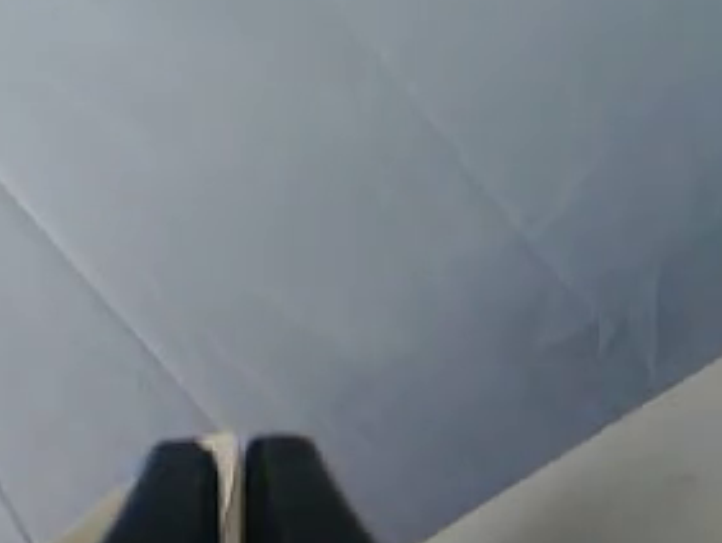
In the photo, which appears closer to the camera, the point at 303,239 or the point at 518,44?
the point at 518,44

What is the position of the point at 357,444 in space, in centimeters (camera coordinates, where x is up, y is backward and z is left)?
(-11.3, -84.3, 0.3)

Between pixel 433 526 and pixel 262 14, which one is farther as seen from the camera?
pixel 433 526

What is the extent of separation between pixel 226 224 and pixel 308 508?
705mm

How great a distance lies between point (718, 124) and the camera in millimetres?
748

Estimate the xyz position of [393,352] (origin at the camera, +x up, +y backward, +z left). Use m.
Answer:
(-0.051, -0.818, -0.020)

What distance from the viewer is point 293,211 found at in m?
0.794

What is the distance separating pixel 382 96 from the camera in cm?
76.3

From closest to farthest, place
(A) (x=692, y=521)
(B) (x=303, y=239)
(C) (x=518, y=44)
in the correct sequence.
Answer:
(A) (x=692, y=521), (C) (x=518, y=44), (B) (x=303, y=239)

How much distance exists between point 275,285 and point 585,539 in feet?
0.887

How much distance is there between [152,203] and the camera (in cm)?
79.9

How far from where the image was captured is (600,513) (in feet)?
2.108

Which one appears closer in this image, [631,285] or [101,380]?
[631,285]

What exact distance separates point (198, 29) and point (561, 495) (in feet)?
1.110

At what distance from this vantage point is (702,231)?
2.525ft

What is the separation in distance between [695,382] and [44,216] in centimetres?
40.6

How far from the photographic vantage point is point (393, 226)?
79.0cm

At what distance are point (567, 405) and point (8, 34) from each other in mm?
417

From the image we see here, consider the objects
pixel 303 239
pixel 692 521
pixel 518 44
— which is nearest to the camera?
pixel 692 521

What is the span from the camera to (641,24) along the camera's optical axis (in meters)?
0.735

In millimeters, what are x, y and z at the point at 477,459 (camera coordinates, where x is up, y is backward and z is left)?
(-120, -835, -74)

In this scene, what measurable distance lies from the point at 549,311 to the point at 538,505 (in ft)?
0.487

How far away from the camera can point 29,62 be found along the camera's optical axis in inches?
30.10
